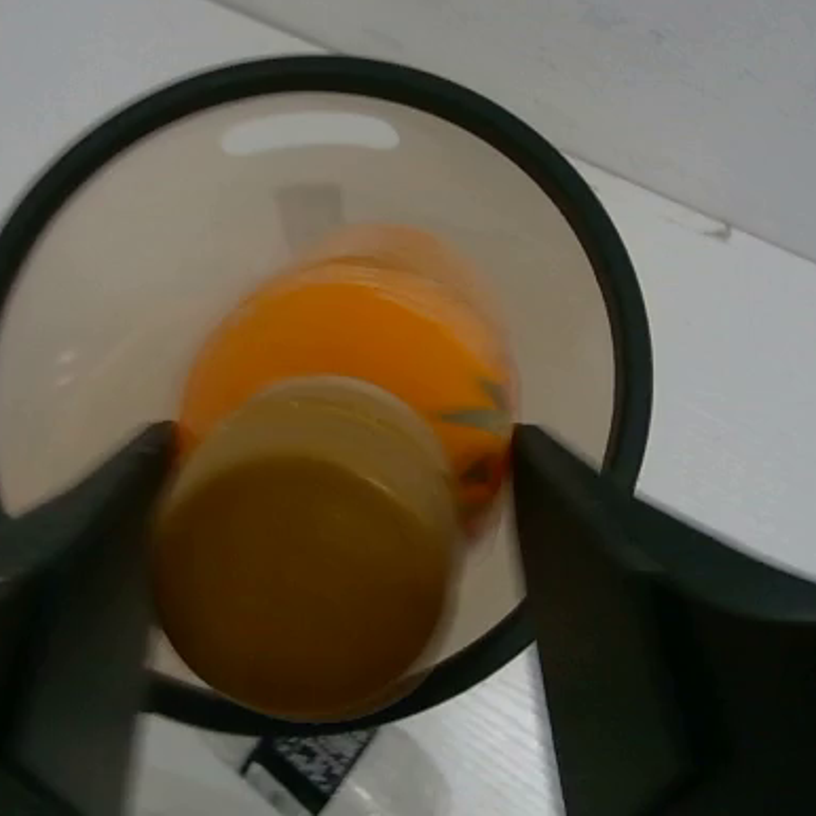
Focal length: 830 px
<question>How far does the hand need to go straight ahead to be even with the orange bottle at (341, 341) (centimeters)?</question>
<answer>1.3</answer>
